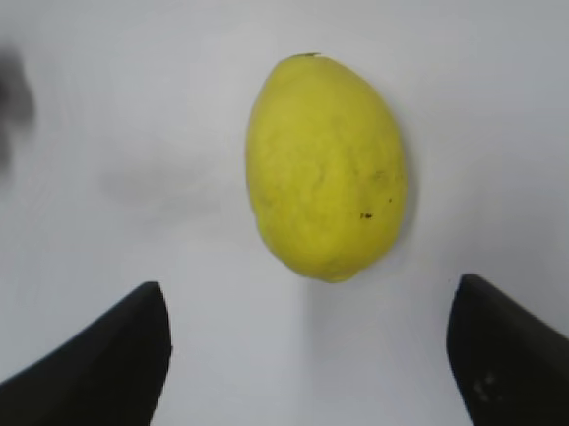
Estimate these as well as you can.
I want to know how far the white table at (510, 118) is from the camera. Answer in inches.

8.2 inches.

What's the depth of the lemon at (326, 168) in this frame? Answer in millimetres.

158 millimetres.

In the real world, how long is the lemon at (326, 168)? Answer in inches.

3.2 inches.

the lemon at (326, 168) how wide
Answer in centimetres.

5.8 centimetres.

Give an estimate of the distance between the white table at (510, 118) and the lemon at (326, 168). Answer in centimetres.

9.9 centimetres.

